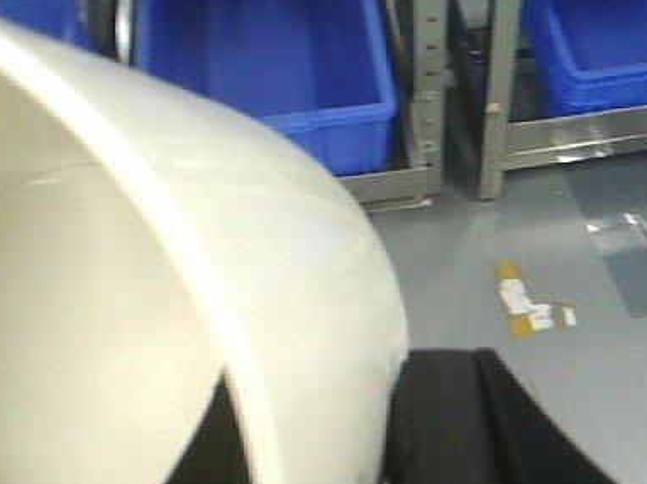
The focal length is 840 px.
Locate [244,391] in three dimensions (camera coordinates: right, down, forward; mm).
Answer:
(-7, 14, 83)

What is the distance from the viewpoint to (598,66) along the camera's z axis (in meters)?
1.31

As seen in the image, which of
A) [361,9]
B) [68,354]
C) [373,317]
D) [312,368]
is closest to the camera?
[312,368]

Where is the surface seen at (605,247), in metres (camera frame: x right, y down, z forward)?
(0.449, 0.010, 1.325)

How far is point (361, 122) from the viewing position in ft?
3.60

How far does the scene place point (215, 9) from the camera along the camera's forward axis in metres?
1.41

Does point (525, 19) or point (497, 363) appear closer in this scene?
point (497, 363)

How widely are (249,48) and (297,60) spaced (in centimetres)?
8.5

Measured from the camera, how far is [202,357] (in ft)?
0.54

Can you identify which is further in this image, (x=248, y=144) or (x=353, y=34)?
(x=353, y=34)

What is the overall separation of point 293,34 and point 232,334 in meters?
1.33

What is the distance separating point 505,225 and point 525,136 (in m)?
0.16

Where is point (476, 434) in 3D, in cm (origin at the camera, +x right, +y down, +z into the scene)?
(1.8, 2.2, 9.7)

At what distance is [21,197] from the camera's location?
6.71 inches

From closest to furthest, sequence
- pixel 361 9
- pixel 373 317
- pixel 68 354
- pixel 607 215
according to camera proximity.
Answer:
1. pixel 373 317
2. pixel 68 354
3. pixel 361 9
4. pixel 607 215

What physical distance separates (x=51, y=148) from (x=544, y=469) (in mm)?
113

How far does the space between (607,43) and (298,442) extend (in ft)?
4.56

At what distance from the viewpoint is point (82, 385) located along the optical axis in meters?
0.17

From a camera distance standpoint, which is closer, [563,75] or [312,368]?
[312,368]

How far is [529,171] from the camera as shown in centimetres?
142.9

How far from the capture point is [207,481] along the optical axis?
84 millimetres

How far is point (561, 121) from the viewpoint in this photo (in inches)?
49.78

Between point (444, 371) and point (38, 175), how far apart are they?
99 mm
